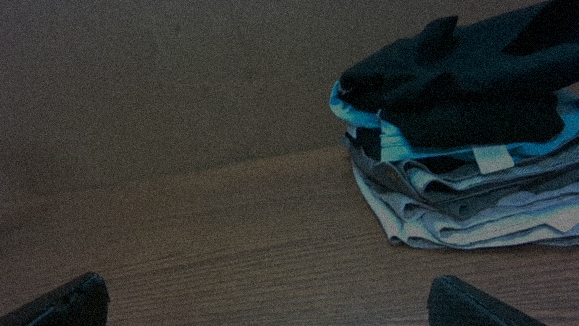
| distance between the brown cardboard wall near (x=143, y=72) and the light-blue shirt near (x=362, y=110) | 40 centimetres. |
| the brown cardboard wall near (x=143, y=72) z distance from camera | 60 centimetres. |
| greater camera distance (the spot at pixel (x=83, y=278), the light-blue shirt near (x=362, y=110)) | The light-blue shirt near (x=362, y=110). |
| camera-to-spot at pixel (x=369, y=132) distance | 42 centimetres. |
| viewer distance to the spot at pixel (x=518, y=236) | 33 centimetres. |
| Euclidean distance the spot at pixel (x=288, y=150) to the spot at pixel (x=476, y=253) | 38 centimetres. |
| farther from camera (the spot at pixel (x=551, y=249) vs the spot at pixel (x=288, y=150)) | The spot at pixel (x=288, y=150). |
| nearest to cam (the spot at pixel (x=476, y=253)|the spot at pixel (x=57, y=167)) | The spot at pixel (x=476, y=253). |
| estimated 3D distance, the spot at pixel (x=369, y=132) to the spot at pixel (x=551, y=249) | 21 centimetres. |
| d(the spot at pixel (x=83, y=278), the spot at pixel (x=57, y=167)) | 74 centimetres. |
